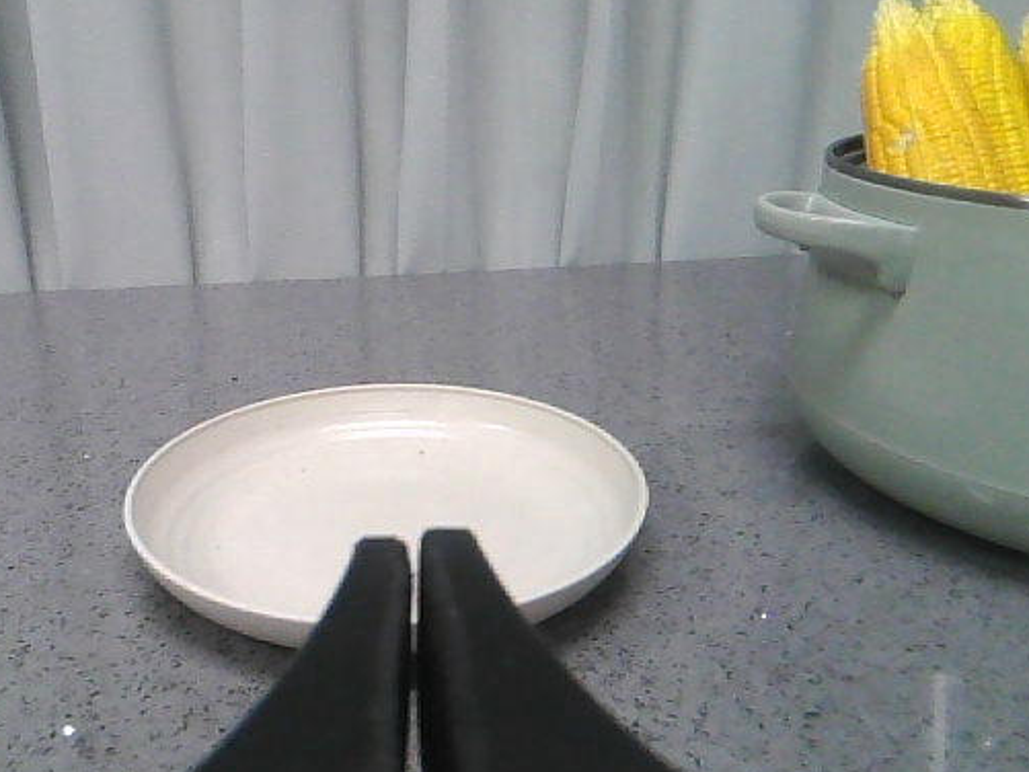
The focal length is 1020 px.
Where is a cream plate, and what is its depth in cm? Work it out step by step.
Location: (249, 512)
Edge pixels: (130, 536), (642, 481)
Size in pixels = √((642 - 130)² + (536 - 481)²) = 515 px
Actual size ≈ 19.2 cm
Depth = focal length · actual size / size in pixels = 1020 · 19.2 / 515 = 38.0 cm
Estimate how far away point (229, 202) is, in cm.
78.6
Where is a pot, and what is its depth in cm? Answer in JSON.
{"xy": [941, 315], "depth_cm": 36.0}
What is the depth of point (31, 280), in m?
0.79
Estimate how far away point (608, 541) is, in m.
0.37
